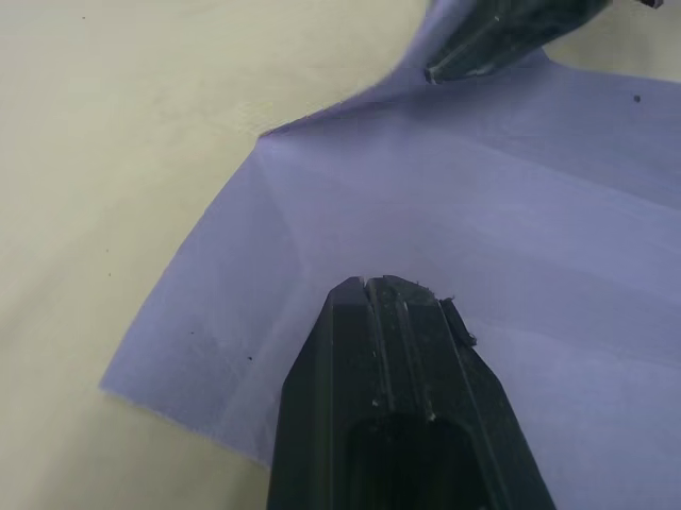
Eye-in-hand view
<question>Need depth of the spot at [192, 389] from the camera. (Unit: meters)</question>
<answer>Its depth is about 0.081 meters.</answer>
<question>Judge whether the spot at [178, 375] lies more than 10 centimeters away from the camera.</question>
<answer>No</answer>
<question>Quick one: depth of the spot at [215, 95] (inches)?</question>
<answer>It's 5.8 inches away.</answer>
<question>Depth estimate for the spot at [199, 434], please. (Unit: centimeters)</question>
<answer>7.8 centimeters or so.</answer>
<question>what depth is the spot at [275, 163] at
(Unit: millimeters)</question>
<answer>113 millimeters, roughly.</answer>
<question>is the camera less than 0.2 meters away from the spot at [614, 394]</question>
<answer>Yes</answer>
